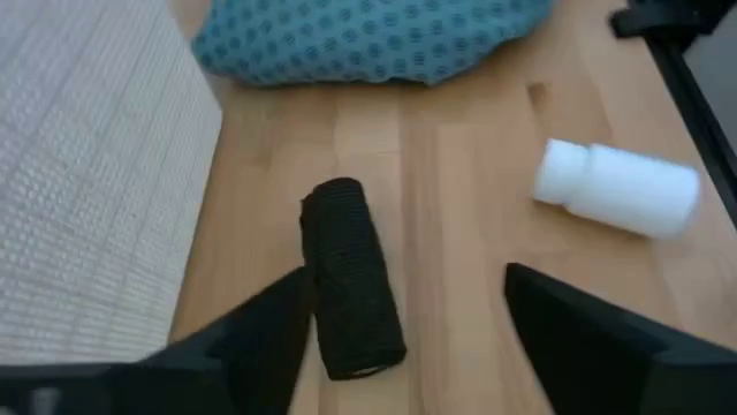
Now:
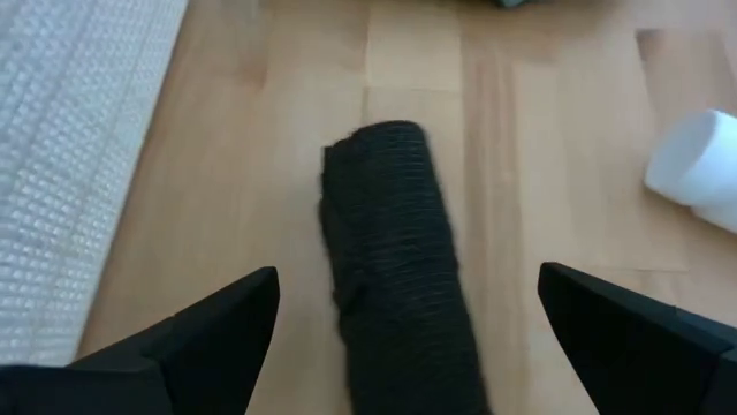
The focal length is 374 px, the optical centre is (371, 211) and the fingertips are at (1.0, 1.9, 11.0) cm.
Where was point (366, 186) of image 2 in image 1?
[319, 219]
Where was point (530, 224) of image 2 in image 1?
[449, 233]
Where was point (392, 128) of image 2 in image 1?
[336, 183]
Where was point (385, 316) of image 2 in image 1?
[329, 290]
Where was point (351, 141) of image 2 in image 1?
[314, 194]
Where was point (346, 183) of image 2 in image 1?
[309, 220]
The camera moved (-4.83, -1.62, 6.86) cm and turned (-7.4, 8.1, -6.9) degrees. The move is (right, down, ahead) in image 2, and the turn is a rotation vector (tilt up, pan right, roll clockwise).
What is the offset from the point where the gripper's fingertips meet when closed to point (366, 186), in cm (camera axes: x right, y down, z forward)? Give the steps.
Same point in image 1: (319, 219)
Lens distortion: small
With the camera's turn undone = (319, 219) rotated by (7.4, -8.1, 6.9) degrees = (266, 160)
Disparity in x = 266 - 366 = -100 px
Pixels from centre = 266 - 371 = -105 px
Depth = (focal length * move right - pixels from centre * move ahead) / disparity = (374 * (-4.83) - (-105) * 6.86) / (-100) = (-1806.42 - (-720.3)) / (-100) = -1086.12 / (-100) = 10.9 cm
Right of the camera = (x - centre x) * depth / focal length = (366 - 371) * 10.9 / 374 = -0.1 cm
Down from the camera = (y - centre y) * depth / focal length = (186 - 211) * 10.9 / 374 = -0.7 cm
From the fingertips = (right, down, depth) - fingertips = (-0.1, -0.7, 10.9) - (1.0, 1.9, 11.0) = (-1.1, -2.6, -0.1) cm
Would the fingertips close on that exact spot? no
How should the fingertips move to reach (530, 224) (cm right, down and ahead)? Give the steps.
Same point in image 1: (449, 233)
Lens distortion: small
With the camera's turn undone = (449, 233) rotated by (7.4, -8.1, 6.9) degrees = (395, 191)
Disparity in x = 395 - 530 = -135 px
Pixels from centre = 395 - 371 = 24 px
Depth = (focal length * move right - pixels from centre * move ahead) / disparity = (374 * (-4.83) - 24 * 6.86) / (-135) = (-1806.42 - 164.64) / (-135) = -1971.06 / (-135) = 14.6 cm
Right of the camera = (x - centre x) * depth / focal length = (530 - 371) * 14.6 / 374 = 6.2 cm
Down from the camera = (y - centre y) * depth / focal length = (224 - 211) * 14.6 / 374 = 0.5 cm
From the fingertips = (right, down, depth) - fingertips = (6.2, 0.5, 14.6) - (1.0, 1.9, 11.0) = (5.2, -1.4, 3.6) cm
Would the fingertips close on that exact spot? no
